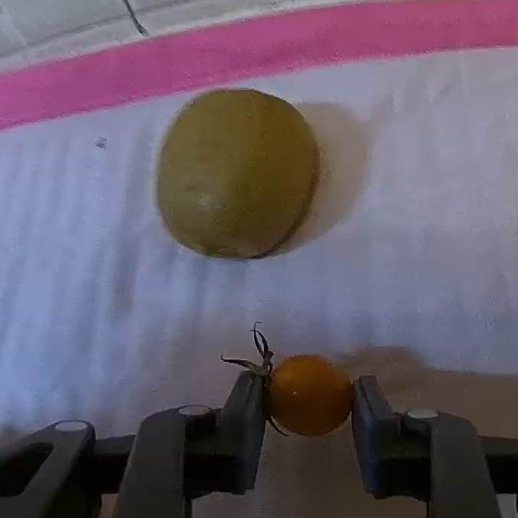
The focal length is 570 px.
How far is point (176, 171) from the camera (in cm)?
20.5
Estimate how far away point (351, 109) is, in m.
0.24
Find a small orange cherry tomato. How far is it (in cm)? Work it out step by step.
Pixel: (311, 394)
Edge pixels: (310, 354), (310, 436)
Span in pixels = 436 - 354 = 82 px
Real span ≈ 2.0 cm
Distance from the camera = focal length * real span / span in pixels = 570 * 2.0 / 82 = 13.9 cm
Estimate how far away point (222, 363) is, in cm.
19.8
